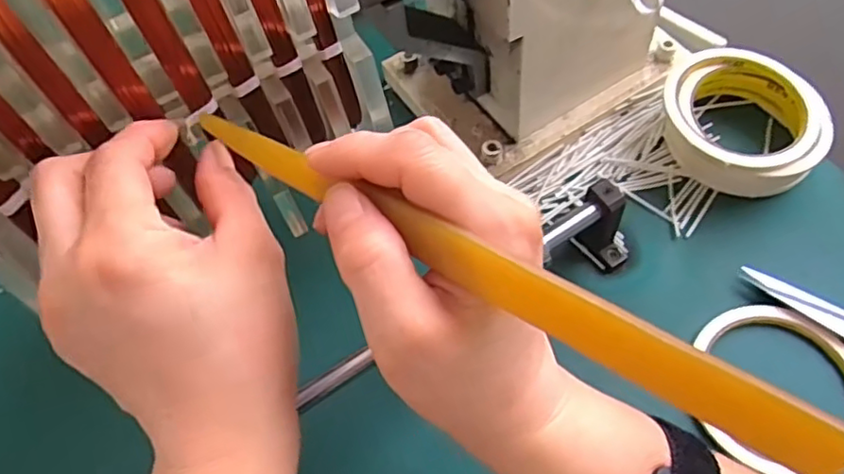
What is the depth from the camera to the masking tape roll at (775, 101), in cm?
40.4
